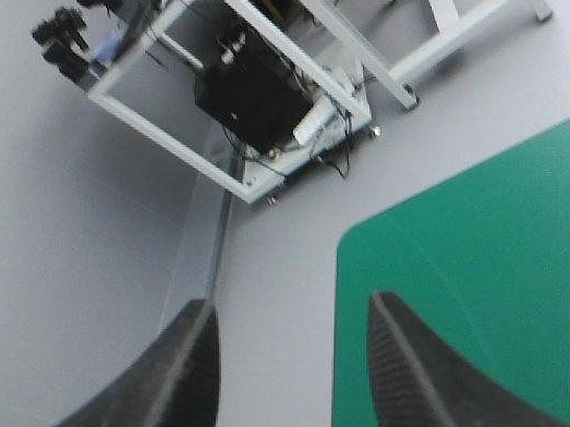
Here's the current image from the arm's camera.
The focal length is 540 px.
Seen from the camera, the point at (188, 27) lies at a depth of 2.8 m.
Along the camera's viewing axis, the point at (376, 4) is 2.9 m out.
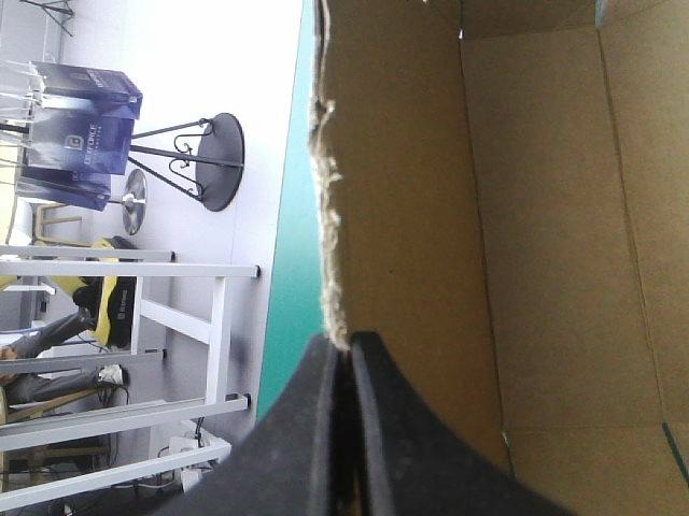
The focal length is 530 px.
Seen from the camera, the point at (173, 98) lies at a depth of 3.0 m.
Along the camera's viewing axis, the point at (244, 254) is 2.3 m out.
